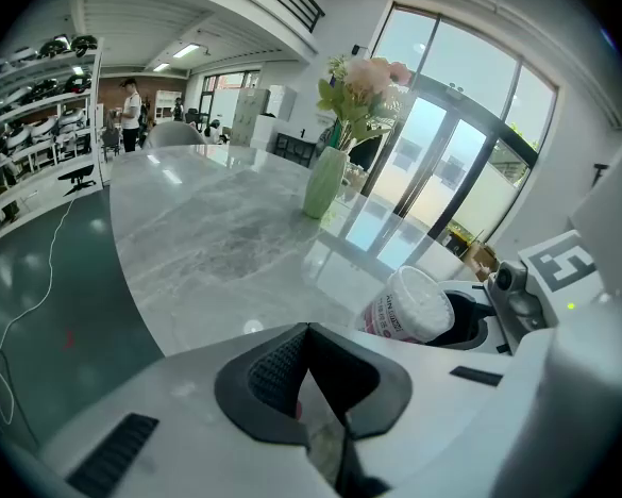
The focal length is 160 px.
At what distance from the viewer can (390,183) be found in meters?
2.757

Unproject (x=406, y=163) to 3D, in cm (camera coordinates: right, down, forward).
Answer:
(174.0, -153.7, 246.8)

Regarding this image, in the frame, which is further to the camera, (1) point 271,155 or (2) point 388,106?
(1) point 271,155

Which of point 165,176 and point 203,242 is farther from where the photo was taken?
point 165,176

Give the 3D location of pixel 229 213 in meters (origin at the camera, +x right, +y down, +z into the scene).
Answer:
(-0.121, -0.053, 0.219)

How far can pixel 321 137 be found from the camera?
2.549 meters

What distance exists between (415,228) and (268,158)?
25.45 inches

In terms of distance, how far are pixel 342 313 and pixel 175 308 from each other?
154 mm

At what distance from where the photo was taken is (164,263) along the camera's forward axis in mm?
123

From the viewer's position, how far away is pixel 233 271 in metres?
0.149

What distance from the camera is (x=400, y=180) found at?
8.685 feet

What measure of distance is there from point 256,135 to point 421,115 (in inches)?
122.49

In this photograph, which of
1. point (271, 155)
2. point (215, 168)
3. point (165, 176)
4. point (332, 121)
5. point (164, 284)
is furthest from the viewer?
point (332, 121)

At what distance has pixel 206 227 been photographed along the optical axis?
0.181m

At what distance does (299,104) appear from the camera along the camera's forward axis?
2518mm

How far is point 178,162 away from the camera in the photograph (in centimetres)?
31.0

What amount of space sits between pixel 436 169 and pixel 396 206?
3.322 feet

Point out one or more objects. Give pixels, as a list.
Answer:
- container [413,305]
